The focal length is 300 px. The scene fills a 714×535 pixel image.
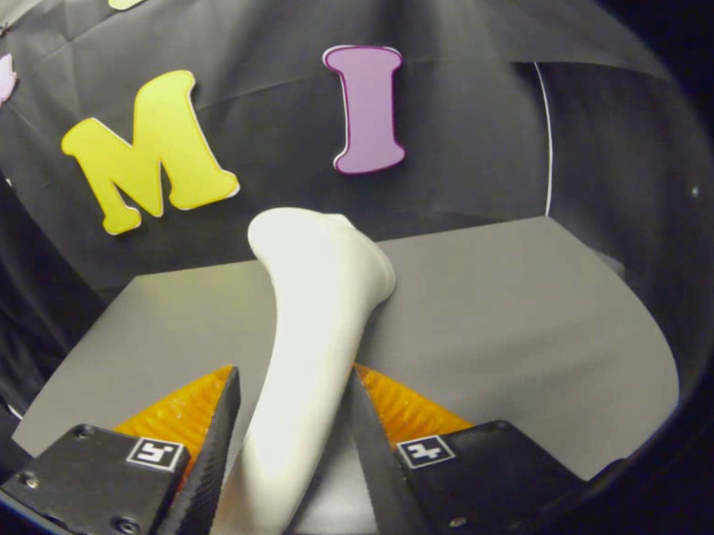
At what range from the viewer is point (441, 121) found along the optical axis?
52.7 cm

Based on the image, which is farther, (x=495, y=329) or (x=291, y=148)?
(x=291, y=148)

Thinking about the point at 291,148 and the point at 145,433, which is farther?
the point at 291,148

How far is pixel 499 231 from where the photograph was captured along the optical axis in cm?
26.1

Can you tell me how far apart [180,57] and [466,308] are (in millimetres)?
663

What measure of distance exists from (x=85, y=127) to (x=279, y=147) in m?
0.48

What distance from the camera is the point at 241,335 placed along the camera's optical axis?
0.653ft

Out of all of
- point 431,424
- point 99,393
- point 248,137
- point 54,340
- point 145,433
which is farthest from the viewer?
point 248,137

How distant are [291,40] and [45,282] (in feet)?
1.98

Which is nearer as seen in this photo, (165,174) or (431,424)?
(431,424)

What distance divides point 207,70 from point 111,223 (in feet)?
1.55

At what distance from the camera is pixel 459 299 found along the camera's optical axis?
7.67 inches

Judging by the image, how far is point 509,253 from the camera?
229 mm

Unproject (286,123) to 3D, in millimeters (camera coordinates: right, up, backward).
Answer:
(-122, 316, -495)

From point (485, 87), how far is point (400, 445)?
0.65m

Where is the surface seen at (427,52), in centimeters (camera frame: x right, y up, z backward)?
(17.8, 48.0, -42.7)

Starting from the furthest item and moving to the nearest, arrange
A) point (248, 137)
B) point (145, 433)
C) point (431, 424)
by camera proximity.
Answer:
point (248, 137) > point (431, 424) > point (145, 433)

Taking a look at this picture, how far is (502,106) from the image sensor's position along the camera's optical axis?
0.47m

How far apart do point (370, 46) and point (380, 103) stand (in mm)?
146

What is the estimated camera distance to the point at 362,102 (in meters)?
0.50

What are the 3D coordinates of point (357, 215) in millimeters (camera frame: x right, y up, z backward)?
(4, 135, -662)

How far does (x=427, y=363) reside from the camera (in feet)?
0.51

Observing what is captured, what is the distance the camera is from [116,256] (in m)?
0.58
